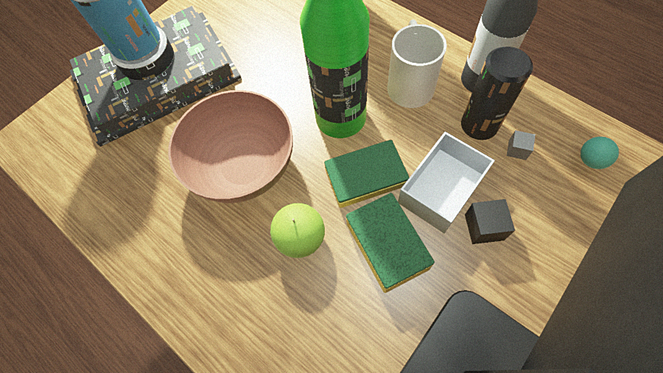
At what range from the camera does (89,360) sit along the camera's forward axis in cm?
124.0

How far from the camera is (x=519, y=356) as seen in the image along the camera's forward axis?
1.497ft

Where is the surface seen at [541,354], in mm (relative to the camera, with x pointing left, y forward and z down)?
(-185, 362, 148)

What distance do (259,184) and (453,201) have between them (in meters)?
0.264

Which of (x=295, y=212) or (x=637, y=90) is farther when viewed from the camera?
(x=637, y=90)

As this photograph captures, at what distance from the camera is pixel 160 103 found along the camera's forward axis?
0.616 m

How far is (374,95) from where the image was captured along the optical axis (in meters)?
0.625

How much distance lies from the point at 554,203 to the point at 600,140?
9.7 centimetres

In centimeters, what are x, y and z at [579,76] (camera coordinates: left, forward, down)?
(-94.3, 156.1, -41.8)

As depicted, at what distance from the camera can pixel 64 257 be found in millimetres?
1381

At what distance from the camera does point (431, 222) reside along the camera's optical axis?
527mm

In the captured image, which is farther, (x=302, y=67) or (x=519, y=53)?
(x=302, y=67)

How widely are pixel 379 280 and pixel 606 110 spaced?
143.1 cm

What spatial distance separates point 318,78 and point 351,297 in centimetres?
26.7

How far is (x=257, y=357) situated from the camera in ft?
1.578

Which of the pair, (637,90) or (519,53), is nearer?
(519,53)

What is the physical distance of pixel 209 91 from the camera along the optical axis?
639 mm
